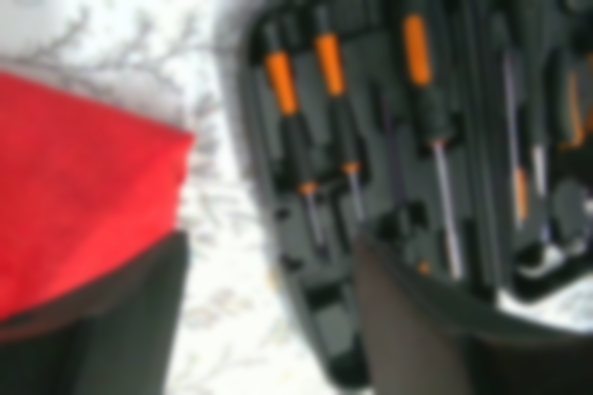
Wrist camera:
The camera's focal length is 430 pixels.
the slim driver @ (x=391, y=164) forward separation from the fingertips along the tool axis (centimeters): 9.7
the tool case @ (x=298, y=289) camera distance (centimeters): 25.5
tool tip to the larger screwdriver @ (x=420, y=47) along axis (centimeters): 13.5
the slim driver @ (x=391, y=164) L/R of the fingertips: right
